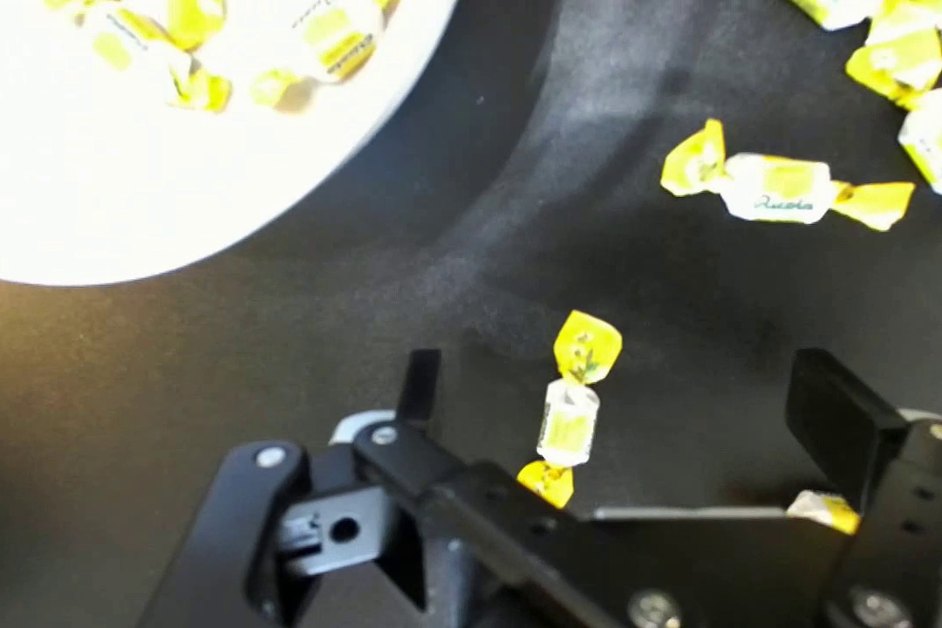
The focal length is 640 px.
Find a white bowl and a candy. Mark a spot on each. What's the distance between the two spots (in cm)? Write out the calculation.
White bowl: at (103, 186), depth ≈ 15.0 cm
Candy: at (774, 188), depth ≈ 15.3 cm
Offset across the image ≈ 15.9 cm
Depth offset = 15.3 - 15.0 = 0.3 cm
Total distance = sqrt(offset across the image^2 + depth offset^2) = sqrt(15.9^2 + 0.3^2) = 15.9 cm
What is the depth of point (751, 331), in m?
0.18
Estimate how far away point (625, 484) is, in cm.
19.1
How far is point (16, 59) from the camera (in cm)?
15.8
